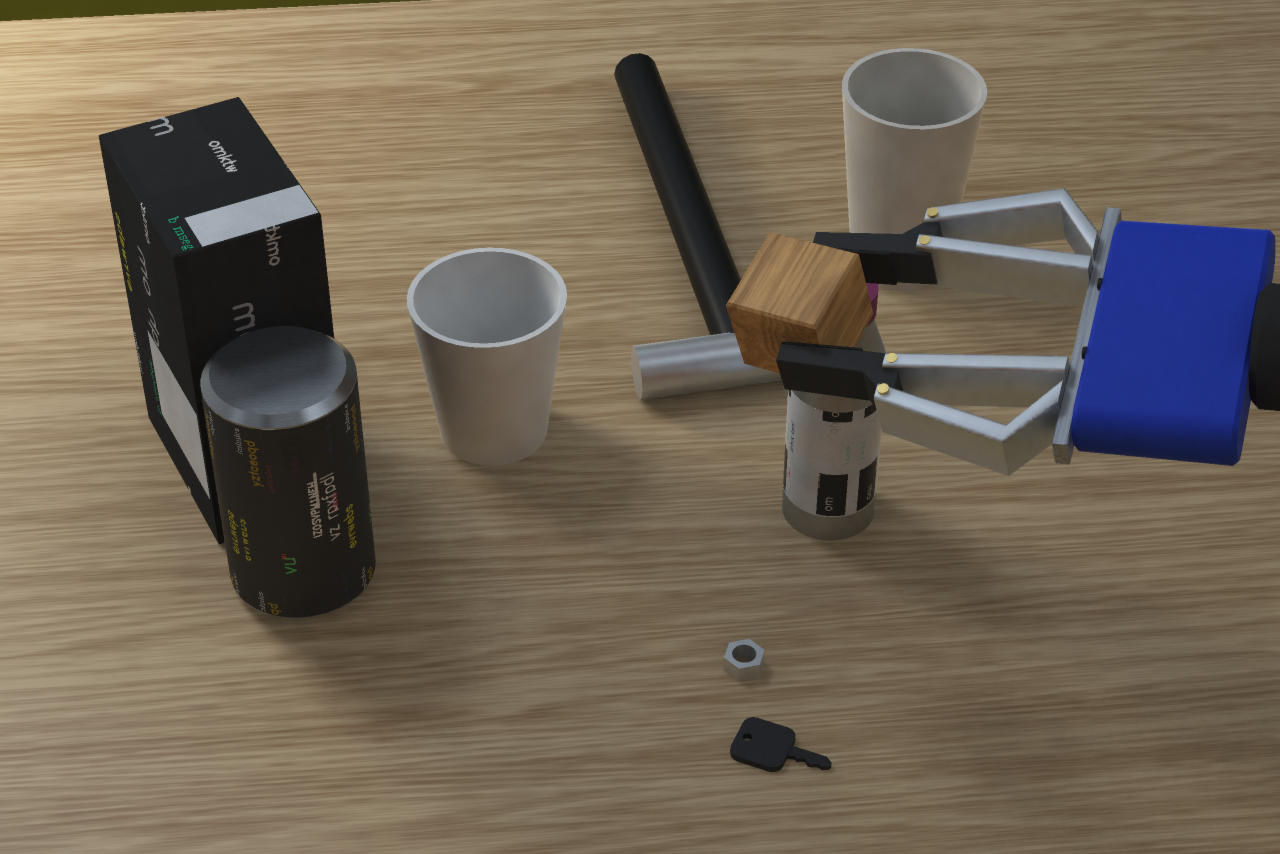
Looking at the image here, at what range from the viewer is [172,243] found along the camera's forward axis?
1022mm

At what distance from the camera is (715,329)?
47.84 inches

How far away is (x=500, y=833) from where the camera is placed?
1001 mm

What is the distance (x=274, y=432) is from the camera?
1012 millimetres

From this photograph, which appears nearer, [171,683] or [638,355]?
[171,683]

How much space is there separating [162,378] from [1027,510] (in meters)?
0.408

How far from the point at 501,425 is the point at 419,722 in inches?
6.50

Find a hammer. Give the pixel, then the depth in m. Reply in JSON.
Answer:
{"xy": [694, 246], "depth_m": 1.259}

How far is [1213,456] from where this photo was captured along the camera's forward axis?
0.899 meters

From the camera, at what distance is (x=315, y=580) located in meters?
1.073

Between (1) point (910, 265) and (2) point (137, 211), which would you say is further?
(2) point (137, 211)

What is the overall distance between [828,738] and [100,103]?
618 mm

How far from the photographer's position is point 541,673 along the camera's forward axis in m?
1.068

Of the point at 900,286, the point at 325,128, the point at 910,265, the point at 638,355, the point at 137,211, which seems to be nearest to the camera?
the point at 910,265

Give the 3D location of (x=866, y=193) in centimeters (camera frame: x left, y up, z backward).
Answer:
(-11.5, 11.8, -123.1)

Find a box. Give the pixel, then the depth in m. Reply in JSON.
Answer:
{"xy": [208, 261], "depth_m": 1.025}

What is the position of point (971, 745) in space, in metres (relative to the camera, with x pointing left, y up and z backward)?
(-0.141, -0.136, -1.037)

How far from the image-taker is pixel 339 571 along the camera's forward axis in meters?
1.077

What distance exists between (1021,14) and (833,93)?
0.478 ft
